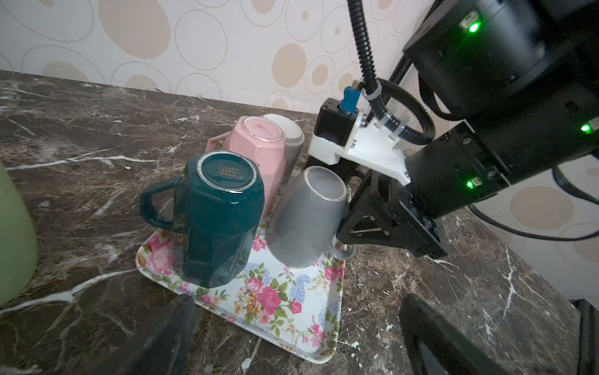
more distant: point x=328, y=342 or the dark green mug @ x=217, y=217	point x=328, y=342
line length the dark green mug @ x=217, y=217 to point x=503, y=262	62 centimetres
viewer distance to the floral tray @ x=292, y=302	23 centimetres
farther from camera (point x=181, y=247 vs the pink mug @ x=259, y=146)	the pink mug @ x=259, y=146
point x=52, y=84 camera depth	33 centimetres
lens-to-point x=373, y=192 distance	19 centimetres
